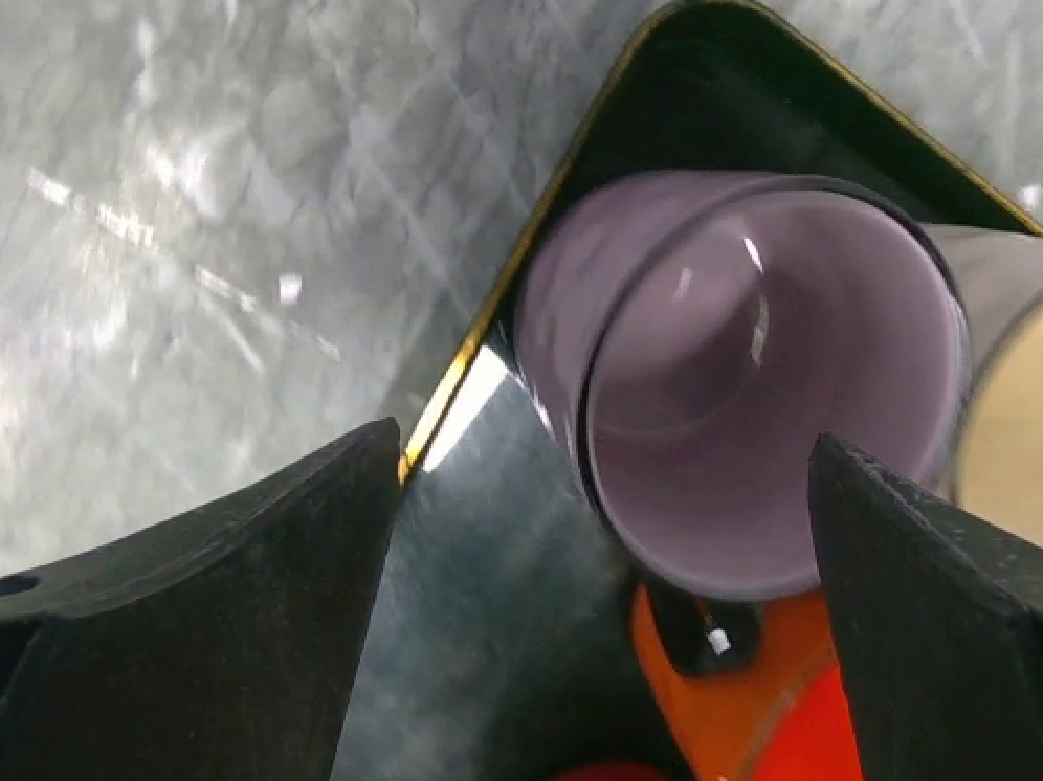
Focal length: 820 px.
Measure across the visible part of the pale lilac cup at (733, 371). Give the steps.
Actual span ≈ 8.4 cm
Opposite edges: (573, 466), (934, 253)
Span in pixels = √((934 - 573)² + (466 - 253)²) = 419 px
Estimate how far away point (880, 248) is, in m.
0.175
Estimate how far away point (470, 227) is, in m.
0.224
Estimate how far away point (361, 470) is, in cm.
12.9
